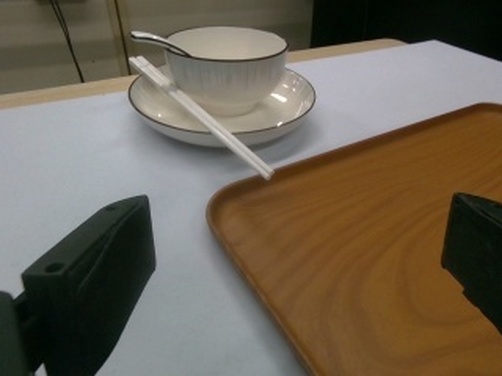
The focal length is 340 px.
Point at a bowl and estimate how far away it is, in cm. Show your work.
Location: (229, 74)
Edges: (171, 71), (284, 71)
Apparent size = 284 − 171 = 113 px
Actual size ≈ 10.2 cm
Depth = focal length × actual size ÷ apparent size = 340 × 10.2 ÷ 113 = 30.7 cm
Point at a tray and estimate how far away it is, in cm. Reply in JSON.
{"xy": [328, 232], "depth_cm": 22.7}
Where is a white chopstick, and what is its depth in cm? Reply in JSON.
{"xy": [138, 61], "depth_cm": 36.1}
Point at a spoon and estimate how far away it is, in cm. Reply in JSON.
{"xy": [141, 36], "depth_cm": 27.5}
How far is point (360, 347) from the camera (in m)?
0.17
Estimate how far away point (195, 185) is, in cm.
26.6
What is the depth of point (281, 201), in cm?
25.0
